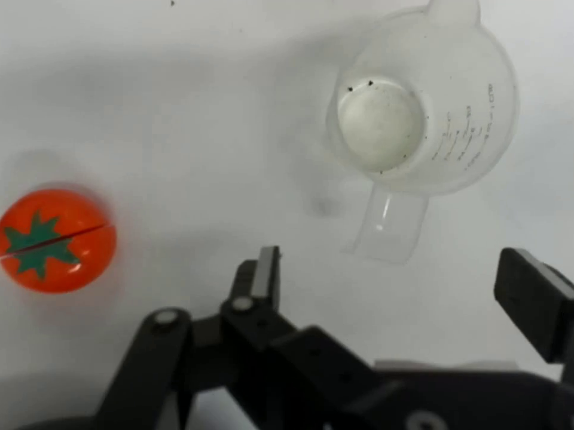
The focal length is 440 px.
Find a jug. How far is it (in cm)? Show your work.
Position in the image: (423, 114)
Edge pixels: (348, 64), (474, 180)
Size in the image = √((474 − 348)² + (180 − 64)²) = 171 px
Physical size ≈ 11.5 cm
Depth = focal length × physical size / size in the image = 440 × 11.5 / 171 = 29.6 cm
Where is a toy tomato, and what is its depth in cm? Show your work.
Position in the image: (56, 232)
Edge pixels: (15, 203), (93, 280)
Size in the image = √((93 − 15)² + (280 − 203)²) = 110 px
Physical size ≈ 6.0 cm
Depth = focal length × physical size / size in the image = 440 × 6.0 / 110 = 24.0 cm
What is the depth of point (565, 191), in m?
0.301
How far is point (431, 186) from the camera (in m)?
0.296
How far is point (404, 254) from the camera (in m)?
0.299
